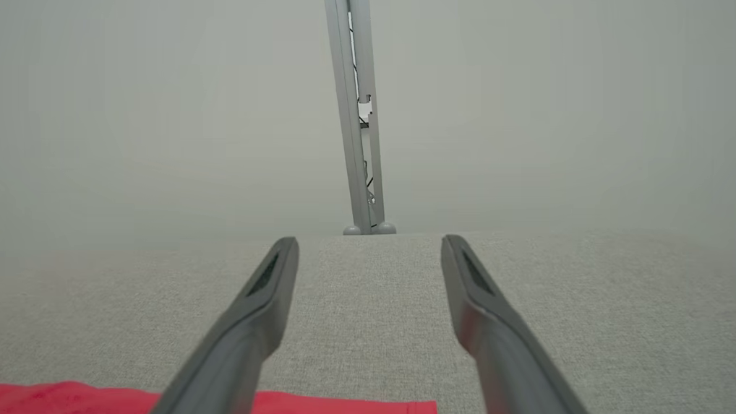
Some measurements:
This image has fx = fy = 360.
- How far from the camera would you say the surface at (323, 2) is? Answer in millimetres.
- 605 millimeters
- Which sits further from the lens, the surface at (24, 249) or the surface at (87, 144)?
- the surface at (24, 249)
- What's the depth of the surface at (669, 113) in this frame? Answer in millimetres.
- 613 millimeters
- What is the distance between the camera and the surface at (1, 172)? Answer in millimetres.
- 787 millimeters
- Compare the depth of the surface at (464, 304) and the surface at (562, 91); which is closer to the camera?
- the surface at (464, 304)
